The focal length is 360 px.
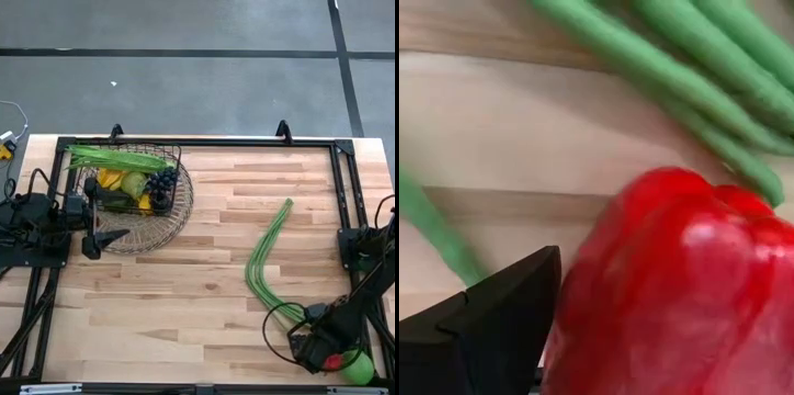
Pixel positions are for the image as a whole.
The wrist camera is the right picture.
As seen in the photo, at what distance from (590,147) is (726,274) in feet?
0.162

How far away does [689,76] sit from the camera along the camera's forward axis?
3.19 inches

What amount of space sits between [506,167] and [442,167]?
0.016 metres

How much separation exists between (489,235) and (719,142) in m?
0.074

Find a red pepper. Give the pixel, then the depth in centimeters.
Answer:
(690, 291), 7.1 centimeters

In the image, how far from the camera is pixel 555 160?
0.100m

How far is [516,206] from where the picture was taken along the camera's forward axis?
0.356 ft

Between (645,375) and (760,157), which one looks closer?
(645,375)

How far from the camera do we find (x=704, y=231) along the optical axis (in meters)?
0.070

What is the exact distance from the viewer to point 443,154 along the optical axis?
0.097m

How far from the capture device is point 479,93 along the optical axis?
0.088 m

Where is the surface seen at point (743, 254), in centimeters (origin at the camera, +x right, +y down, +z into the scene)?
(3.1, 1.2, 7.1)

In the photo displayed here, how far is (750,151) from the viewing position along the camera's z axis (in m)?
0.098

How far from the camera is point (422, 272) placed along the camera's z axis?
12.2 centimetres

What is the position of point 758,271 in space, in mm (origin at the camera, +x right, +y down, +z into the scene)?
(34, 16, 71)

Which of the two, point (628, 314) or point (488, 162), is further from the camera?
point (488, 162)

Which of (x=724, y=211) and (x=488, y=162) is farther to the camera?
(x=488, y=162)
